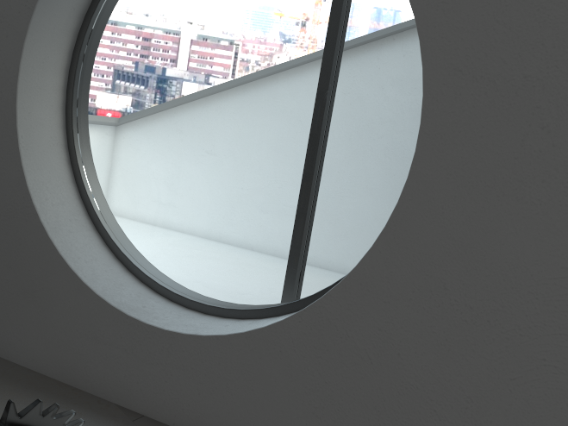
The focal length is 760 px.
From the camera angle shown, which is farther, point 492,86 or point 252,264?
point 252,264

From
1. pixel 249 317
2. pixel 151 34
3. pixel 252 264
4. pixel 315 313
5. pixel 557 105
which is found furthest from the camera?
pixel 151 34

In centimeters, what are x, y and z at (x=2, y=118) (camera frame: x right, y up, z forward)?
(-103, 34, 271)

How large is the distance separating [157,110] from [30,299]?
20.4 metres

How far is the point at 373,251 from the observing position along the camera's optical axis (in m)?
2.14

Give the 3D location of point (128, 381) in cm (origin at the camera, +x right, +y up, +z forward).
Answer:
(-52, -56, 251)

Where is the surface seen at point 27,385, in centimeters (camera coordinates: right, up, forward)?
(-87, -59, 255)

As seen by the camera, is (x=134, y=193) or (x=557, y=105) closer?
(x=557, y=105)

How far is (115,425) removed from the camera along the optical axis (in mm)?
2373

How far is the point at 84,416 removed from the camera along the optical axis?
7.85ft

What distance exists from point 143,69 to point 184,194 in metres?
11.4

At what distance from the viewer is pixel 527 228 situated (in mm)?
1965

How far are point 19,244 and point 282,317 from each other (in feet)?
3.30

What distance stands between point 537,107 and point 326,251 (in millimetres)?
37702

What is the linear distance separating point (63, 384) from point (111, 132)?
812 inches

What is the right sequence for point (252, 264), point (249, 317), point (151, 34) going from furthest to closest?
point (151, 34), point (252, 264), point (249, 317)

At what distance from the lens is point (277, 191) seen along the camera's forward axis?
22740 millimetres

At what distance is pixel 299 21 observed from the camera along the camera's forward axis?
1310 inches

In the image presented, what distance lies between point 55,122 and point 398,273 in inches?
58.8

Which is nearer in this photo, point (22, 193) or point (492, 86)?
point (492, 86)

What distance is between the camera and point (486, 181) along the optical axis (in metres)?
2.00

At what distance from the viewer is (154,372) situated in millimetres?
2466

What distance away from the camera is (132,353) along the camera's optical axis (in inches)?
98.5
